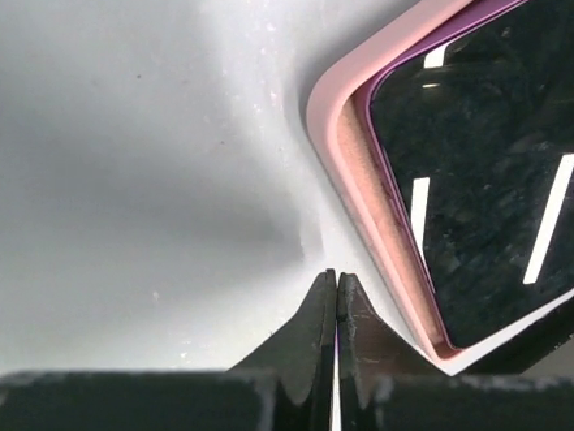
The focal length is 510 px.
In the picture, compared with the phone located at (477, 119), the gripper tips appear lower.
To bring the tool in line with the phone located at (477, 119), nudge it right.
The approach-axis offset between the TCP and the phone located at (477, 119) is 2.9 cm.
